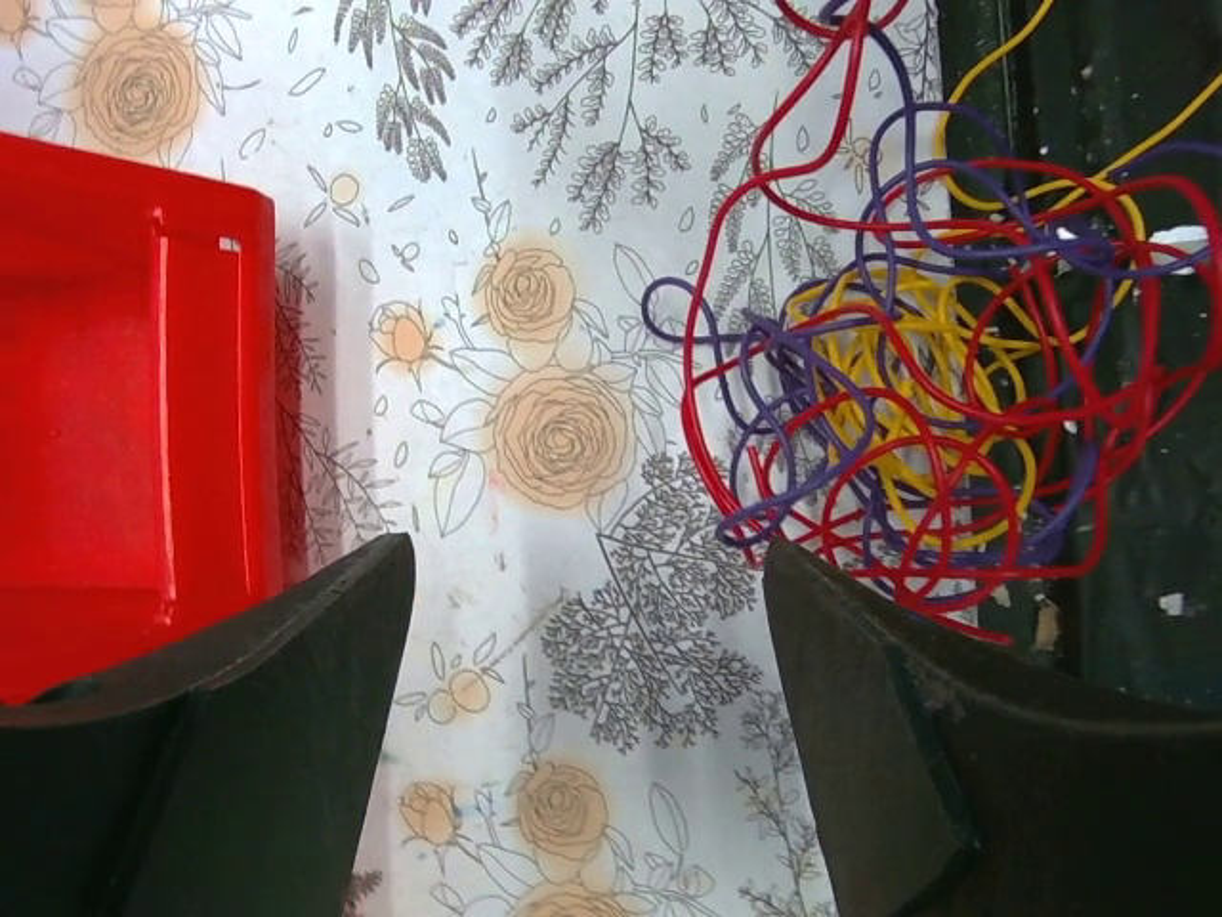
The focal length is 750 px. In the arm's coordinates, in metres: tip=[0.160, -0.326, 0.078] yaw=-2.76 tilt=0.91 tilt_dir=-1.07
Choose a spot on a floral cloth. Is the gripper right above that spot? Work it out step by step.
Floral cloth: at (485, 170)
Where the gripper would land: (624, 535)
Offset right in the image ≈ -0.040 m
Offset up in the image ≈ 0.102 m
Image right, in the arm's axes = (cos(yaw), sin(yaw)) = (cos(-2.76), sin(-2.76)) = (-0.928, -0.372)
Image up, in the arm's axes = (-sin(yaw), cos(yaw)) = (0.372, -0.928)
Move = offset right * image right + offset up * image up = -0.040 * (-0.928, -0.372) + 0.102 * (0.372, -0.928) = (0.075, -0.080) m
Target = tip + move = (0.160, -0.326) + (0.075, -0.080) = (0.235, -0.406) m
Length of the move = sqrt(0.075^2 + (-0.080)^2) = 0.110 m
Lined up (within 0.02 m)? 0.110 >= 0.02, so no
